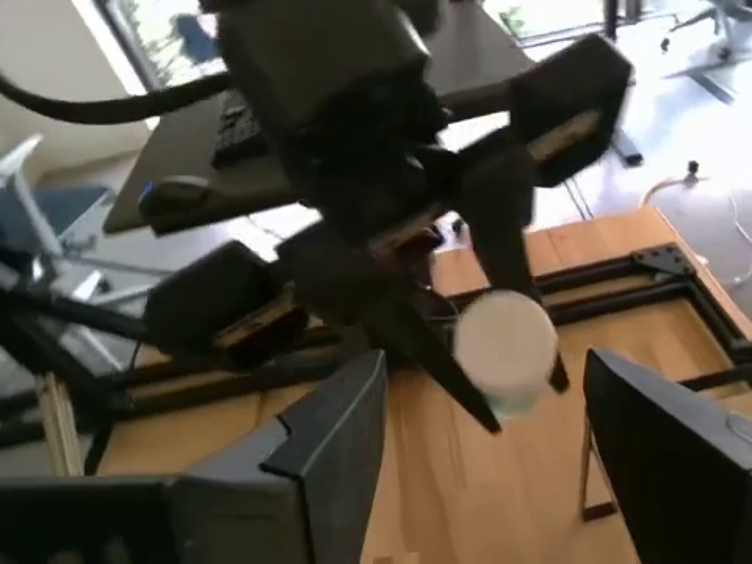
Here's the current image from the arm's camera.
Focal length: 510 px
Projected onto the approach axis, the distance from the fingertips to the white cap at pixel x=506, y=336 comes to 2.5cm.
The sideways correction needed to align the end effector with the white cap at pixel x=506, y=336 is 0.6cm to the right.
